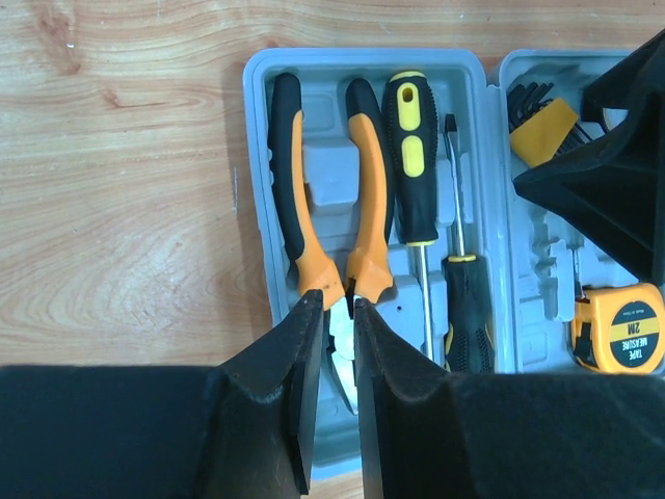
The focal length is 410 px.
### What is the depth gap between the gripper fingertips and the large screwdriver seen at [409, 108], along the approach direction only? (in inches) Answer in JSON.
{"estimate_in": 4}

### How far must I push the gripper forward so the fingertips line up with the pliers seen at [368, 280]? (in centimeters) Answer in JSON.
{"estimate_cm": 3}

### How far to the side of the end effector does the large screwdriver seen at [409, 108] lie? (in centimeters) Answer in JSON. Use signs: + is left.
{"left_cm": -3}

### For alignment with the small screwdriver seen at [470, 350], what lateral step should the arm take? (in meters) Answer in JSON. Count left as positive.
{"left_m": -0.07}

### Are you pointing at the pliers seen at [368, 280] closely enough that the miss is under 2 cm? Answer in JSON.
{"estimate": false}

